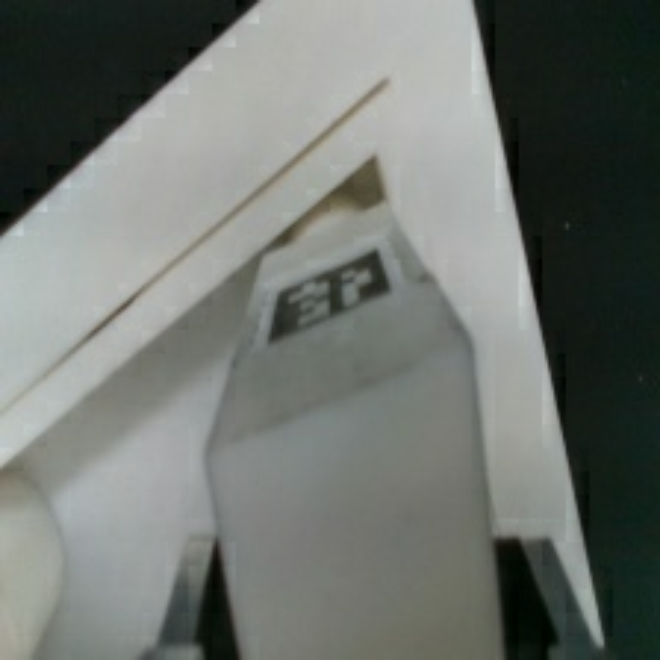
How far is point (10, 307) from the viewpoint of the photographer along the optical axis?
0.369 ft

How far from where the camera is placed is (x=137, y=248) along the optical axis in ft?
0.362

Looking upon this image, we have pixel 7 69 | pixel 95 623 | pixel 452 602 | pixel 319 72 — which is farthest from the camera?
pixel 95 623

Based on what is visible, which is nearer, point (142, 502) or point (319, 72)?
point (319, 72)

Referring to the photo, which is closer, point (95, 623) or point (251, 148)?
point (251, 148)

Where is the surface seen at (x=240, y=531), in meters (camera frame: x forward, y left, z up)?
(0.053, 0.011, -0.013)

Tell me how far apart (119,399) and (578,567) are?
13.5cm

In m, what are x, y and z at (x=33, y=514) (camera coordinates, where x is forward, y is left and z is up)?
(0.142, 0.092, -0.032)

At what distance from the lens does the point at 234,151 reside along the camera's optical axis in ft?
0.350

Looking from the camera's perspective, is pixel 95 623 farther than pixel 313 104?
Yes

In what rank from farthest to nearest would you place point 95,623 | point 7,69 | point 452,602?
point 95,623
point 7,69
point 452,602

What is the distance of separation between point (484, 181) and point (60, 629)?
154 mm

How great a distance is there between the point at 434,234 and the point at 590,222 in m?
0.063

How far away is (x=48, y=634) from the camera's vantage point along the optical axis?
155 millimetres

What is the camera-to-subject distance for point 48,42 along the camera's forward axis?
12.9 cm

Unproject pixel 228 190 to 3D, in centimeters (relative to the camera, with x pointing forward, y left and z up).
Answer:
(10.8, 2.5, 1.8)

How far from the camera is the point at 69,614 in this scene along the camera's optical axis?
154mm

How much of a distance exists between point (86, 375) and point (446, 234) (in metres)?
0.090

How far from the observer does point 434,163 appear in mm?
108

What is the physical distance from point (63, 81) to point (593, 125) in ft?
0.501

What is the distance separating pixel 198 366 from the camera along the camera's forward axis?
14.2 cm

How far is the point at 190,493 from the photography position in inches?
5.85
